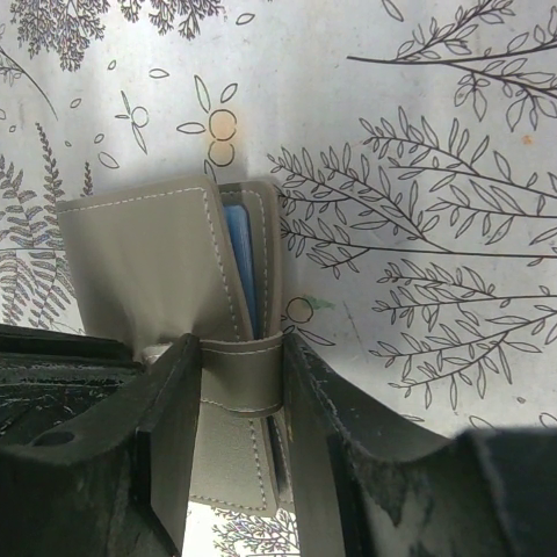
- With 40mm more along my pointing direction, would I still be short of the card holder @ x=146, y=234? (yes/no)
- no
- By how much should the gripper move forward to bring its tips level with the blue credit card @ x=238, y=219? Measure in millimeters.
- 20mm
- Figure out whether the card holder @ x=146, y=234 lies left or right of the hand.
- left
